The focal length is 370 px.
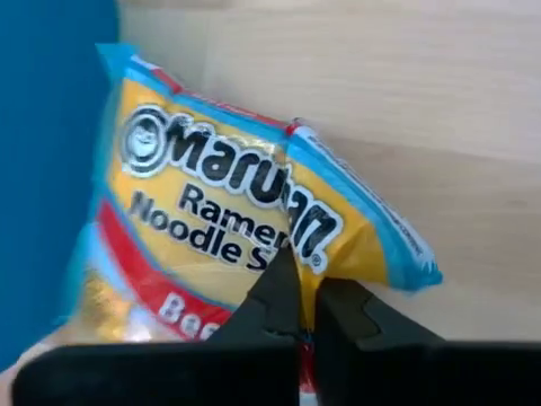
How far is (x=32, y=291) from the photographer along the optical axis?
0.484 feet

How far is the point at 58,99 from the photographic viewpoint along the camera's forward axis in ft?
0.457

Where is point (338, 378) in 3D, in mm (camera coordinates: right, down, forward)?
(14, 35, 73)

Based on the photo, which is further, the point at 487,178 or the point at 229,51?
the point at 229,51

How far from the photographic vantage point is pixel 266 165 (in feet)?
0.371

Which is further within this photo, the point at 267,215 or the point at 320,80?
the point at 320,80

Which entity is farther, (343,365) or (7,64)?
(7,64)

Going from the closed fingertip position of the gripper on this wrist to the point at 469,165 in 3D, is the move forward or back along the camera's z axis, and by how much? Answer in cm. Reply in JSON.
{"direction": "forward", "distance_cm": 1.9}

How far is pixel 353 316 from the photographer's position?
0.221 feet

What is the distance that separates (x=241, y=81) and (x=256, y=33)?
0.80 inches

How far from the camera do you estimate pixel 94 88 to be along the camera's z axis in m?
0.153

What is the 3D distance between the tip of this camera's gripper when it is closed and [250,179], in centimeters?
3.2

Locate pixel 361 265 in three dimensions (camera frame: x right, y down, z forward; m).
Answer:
(0.023, 0.016, 0.091)

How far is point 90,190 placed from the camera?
16.0 cm

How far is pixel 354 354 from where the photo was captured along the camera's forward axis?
6.2 centimetres

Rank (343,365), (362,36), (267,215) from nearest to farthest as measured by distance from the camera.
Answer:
(343,365), (267,215), (362,36)

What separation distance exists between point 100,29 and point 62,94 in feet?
0.117

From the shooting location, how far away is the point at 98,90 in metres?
0.155

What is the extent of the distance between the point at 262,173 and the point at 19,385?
0.279ft

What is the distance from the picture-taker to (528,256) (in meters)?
0.124

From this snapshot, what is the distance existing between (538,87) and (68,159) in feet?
0.569

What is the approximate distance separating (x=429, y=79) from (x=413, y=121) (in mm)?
15

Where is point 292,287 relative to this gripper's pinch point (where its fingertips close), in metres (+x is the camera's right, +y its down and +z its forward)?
(-0.007, -0.001, -0.030)

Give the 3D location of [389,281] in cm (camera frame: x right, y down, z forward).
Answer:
(3.0, 2.0, 9.2)

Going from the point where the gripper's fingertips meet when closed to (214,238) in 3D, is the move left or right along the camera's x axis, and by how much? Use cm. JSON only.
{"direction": "left", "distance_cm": 3.0}

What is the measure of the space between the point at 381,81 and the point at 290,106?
0.036m

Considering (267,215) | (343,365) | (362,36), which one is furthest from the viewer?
(362,36)
